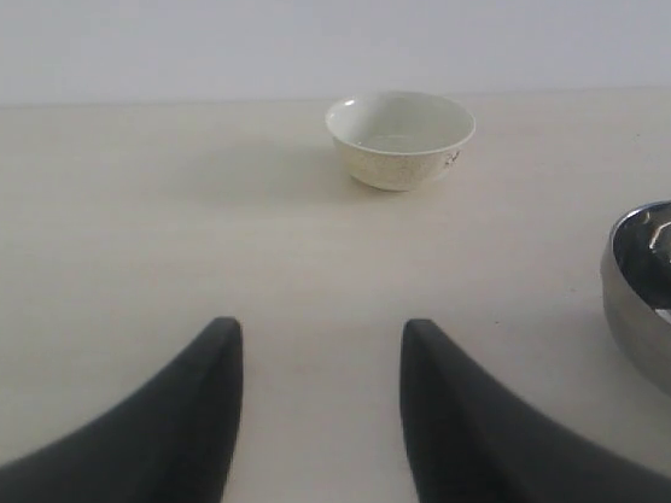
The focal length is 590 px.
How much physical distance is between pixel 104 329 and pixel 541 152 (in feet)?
1.357

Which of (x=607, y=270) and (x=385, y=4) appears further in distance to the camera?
(x=385, y=4)

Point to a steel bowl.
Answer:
(667, 298)

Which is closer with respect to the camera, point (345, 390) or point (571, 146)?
point (345, 390)

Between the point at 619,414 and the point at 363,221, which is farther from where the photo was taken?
the point at 363,221

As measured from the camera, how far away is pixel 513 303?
15.53 inches

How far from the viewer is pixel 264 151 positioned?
0.573 metres

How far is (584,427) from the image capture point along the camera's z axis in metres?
0.318

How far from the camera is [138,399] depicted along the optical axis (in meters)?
0.084

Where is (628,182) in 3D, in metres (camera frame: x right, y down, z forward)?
(0.252, -0.060, 0.517)

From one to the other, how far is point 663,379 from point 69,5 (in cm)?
60.2

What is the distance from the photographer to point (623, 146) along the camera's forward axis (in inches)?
22.46

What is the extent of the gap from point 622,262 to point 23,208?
1.467 ft

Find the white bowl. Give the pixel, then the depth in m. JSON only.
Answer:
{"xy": [400, 139], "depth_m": 0.561}

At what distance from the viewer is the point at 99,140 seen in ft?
1.944

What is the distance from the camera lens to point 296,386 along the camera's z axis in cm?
34.1

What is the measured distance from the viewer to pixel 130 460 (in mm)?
66

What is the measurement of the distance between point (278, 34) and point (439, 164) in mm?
264

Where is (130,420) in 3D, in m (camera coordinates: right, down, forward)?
(-0.026, 0.021, 0.077)
